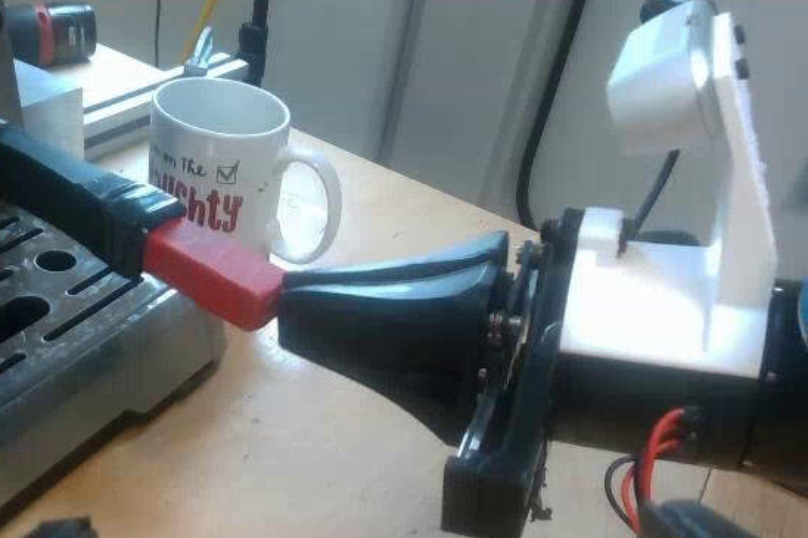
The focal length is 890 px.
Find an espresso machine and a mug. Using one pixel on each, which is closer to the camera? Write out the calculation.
Espresso machine: at (14, 347), depth ≈ 38.6 cm
Mug: at (223, 170), depth ≈ 51.0 cm
Compare the depths: 38.6 < 51.0
Closer: espresso machine
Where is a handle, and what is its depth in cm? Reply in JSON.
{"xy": [304, 155], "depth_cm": 52.4}
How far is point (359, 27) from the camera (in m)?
1.39
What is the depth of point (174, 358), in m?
0.44
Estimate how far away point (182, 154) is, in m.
0.51
